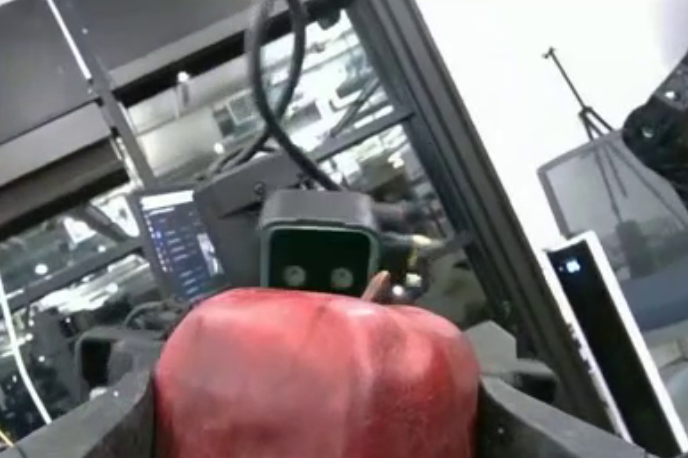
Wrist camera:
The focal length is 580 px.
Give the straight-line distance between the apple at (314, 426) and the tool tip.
2.4 cm
